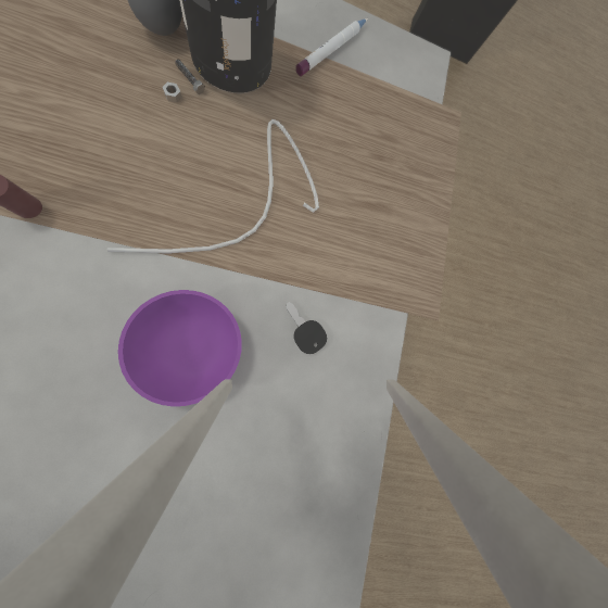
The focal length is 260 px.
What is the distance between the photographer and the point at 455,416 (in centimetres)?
100.6

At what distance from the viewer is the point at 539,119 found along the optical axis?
130.4 centimetres

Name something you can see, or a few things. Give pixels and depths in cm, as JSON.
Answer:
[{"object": "bolt", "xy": [190, 77], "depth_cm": 23.8}, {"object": "bowl", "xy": [179, 347], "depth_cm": 21.1}, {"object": "cap", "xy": [19, 200], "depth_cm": 18.7}, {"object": "key", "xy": [307, 332], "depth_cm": 23.4}, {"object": "pen", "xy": [329, 47], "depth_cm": 27.0}, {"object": "nut", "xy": [169, 89], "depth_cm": 23.7}]

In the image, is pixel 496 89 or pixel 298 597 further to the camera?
pixel 496 89

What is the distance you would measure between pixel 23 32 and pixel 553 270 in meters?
1.68

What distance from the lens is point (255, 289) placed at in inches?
9.17

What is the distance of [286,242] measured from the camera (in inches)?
9.59

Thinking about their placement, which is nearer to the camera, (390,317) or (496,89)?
(390,317)

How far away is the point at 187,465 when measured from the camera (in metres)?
0.08

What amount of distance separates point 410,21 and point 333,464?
181.0 cm

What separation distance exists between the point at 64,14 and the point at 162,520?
0.43m

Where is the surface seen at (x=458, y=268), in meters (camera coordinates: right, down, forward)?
(0.642, -0.146, 1.095)

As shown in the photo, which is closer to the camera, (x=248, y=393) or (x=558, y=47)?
(x=248, y=393)

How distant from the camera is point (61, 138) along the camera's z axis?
0.708ft

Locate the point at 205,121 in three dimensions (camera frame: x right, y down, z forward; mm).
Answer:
(-90, -168, 243)

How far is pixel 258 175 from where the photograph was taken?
24.7 centimetres

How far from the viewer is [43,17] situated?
0.739ft

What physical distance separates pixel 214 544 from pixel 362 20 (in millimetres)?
515
